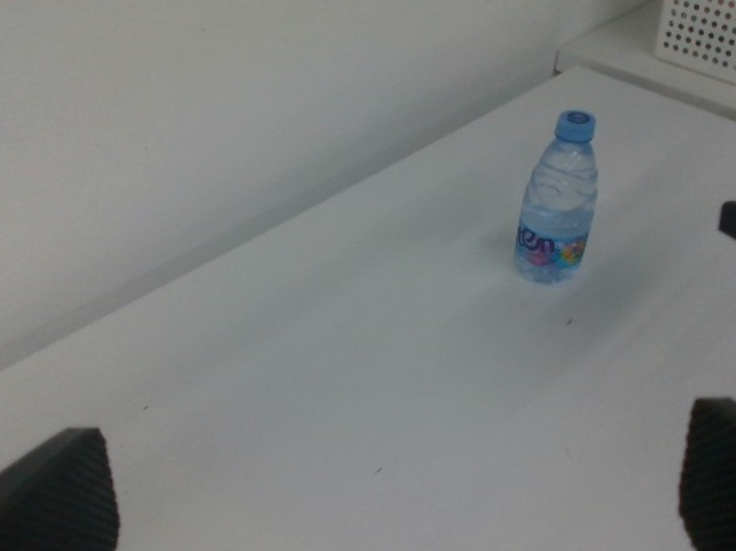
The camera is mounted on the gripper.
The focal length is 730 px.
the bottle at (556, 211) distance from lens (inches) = 25.3
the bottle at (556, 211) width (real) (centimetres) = 6.0
